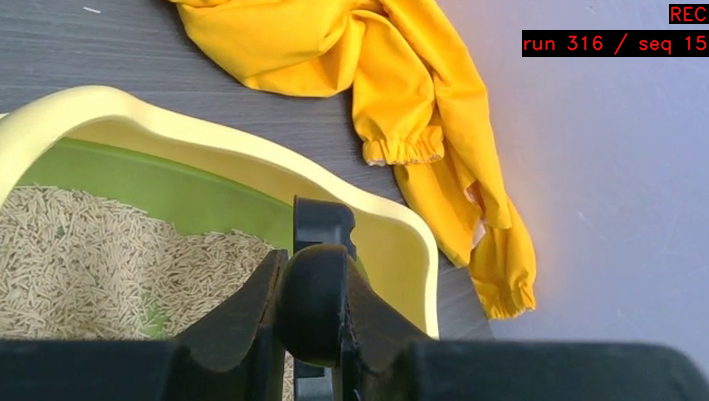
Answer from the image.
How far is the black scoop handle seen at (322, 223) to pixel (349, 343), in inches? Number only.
5
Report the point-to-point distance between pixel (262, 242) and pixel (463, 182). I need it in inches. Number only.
10
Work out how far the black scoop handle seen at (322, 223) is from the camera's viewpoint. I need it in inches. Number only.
8
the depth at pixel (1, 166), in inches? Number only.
6
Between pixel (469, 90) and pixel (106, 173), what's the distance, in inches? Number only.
15
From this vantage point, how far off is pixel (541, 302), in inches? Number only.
22
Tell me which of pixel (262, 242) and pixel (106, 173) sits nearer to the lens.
pixel (106, 173)
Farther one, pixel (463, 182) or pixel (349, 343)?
pixel (463, 182)
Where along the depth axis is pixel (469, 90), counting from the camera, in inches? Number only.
21
